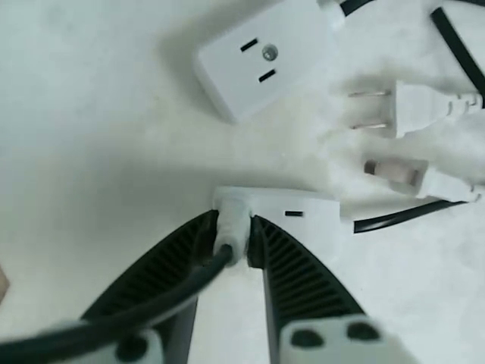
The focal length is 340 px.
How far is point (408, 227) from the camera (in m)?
0.145
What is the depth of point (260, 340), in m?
0.150
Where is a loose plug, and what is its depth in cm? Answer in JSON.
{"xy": [425, 106], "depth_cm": 12.9}
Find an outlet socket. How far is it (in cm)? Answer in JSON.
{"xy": [261, 56], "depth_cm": 12.0}
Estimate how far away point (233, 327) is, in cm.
14.8
